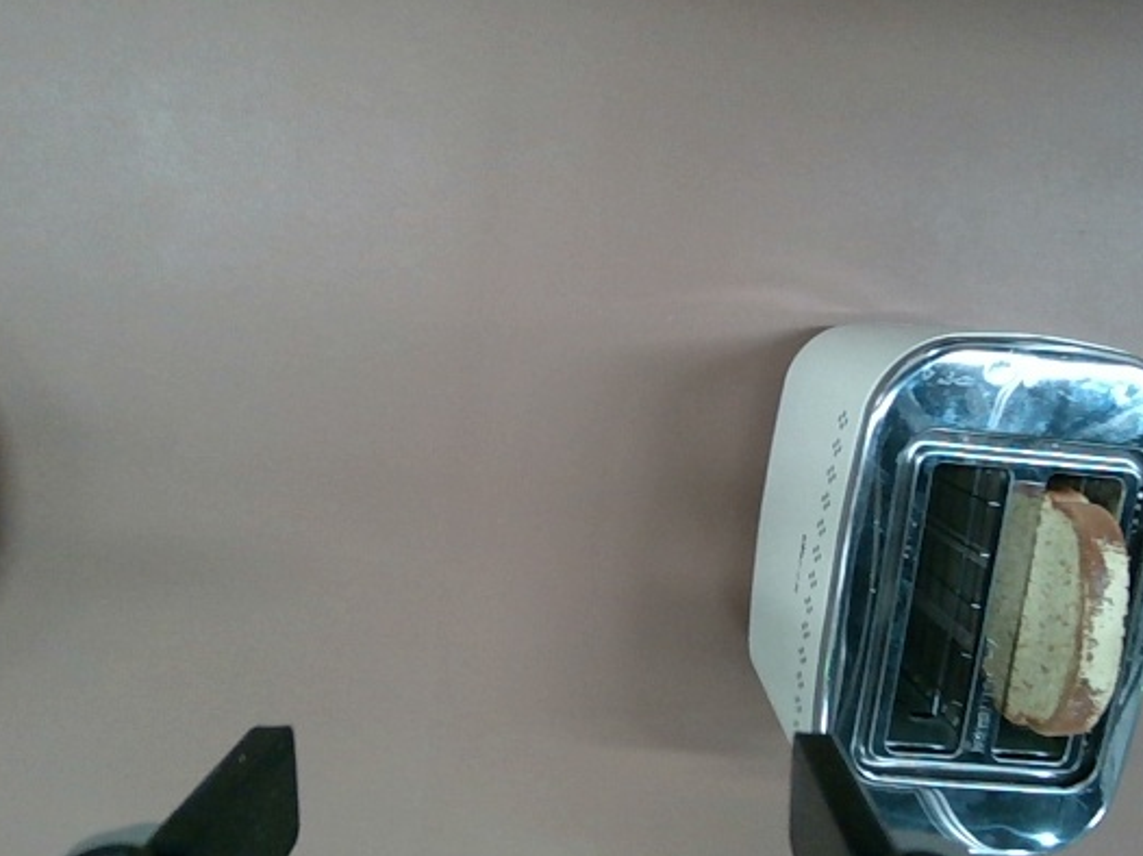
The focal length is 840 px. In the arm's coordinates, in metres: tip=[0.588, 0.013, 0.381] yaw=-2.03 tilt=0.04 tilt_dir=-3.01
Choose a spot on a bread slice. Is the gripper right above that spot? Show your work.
Bread slice: pixel (1059, 598)
Spot straight below the gripper: (572, 450)
Gap right in the picture ≈ 0.206 m
Gap up in the picture ≈ -0.034 m
Picture right, in the arm's axes = (cos(yaw), sin(yaw)) = (cos(-2.03), sin(-2.03)) = (-0.443, -0.896)
Picture up, in the arm's axes = (-sin(yaw), cos(yaw)) = (0.896, -0.443)
Move = gap right · picture right + gap up · picture up = 0.206 · (-0.443, -0.896) + (-0.034) · (0.896, -0.443) = (-0.122, -0.170) m
Target = tip + move = (0.588, 0.013) + (-0.122, -0.170) = (0.466, -0.157) m
Length of the move = √((-0.122)² + (-0.170)²) = 0.209 m
Lined up (within 0.02 m)? 0.209 ≥ 0.02, so no
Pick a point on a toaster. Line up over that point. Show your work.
Toaster: pixel (909, 429)
Spot straight below the gripper: (572, 450)
Gap right in the picture ≈ 0.148 m
Gap up in the picture ≈ 0.034 m
Picture right, in the arm's axes = (cos(yaw), sin(yaw)) = (cos(-2.03), sin(-2.03)) = (-0.443, -0.896)
Picture up, in the arm's axes = (-sin(yaw), cos(yaw)) = (0.896, -0.443)
Move = gap right · picture right + gap up · picture up = 0.148 · (-0.443, -0.896) + 0.034 · (0.896, -0.443) = (-0.035, -0.148) m
Target = tip + move = (0.588, 0.013) + (-0.035, -0.148) = (0.553, -0.135) m
Length of the move = √((-0.035)² + (-0.148)²) = 0.152 m
Lined up already (within 0.02 m)? 0.152 ≥ 0.02, so no
